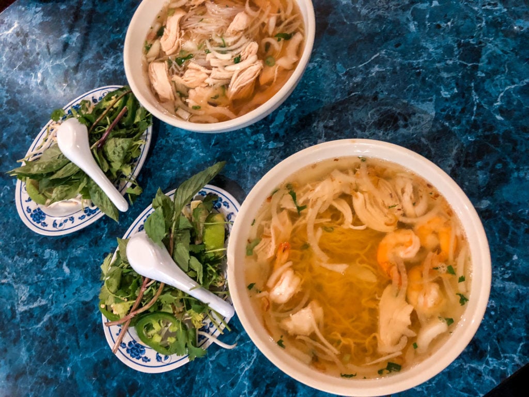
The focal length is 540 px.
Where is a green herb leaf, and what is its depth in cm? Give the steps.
Location: (195, 185)
Edge pixels: (174, 204), (224, 161)
Size in pixels = √((224 - 174)² + (204 - 161)²) = 66 px
Physical size ≈ 7.1 cm
Depth = focal length · physical size / size in pixels = 540 · 7.1 / 66 = 58.1 cm
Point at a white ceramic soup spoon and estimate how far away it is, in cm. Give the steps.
Location: (170, 271)
Edge pixels: (127, 243), (232, 316)
Size in pixels = √((232 - 127)² + (316 - 243)²) = 128 px
Physical size ≈ 12.9 cm
Depth = focal length · physical size / size in pixels = 540 · 12.9 / 128 = 54.4 cm
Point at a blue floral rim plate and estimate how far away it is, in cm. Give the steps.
Location: (131, 340)
Edge pixels: (138, 370), (214, 186)
Size in pixels = √((214 - 138)² + (370 - 186)²) = 199 px
Physical size ≈ 21.3 cm
Depth = focal length · physical size / size in pixels = 540 · 21.3 / 199 = 57.8 cm
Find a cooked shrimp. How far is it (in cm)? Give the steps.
Location: (282, 277)
Edge pixels: (282, 303), (284, 242)
Size in pixels = √((284 - 282)² + (303 - 242)²) = 61 px
Physical size ≈ 5.7 cm
Depth = focal length · physical size / size in pixels = 540 · 5.7 / 61 = 50.5 cm
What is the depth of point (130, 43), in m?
0.606
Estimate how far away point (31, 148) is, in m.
0.709
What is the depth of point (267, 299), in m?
0.506
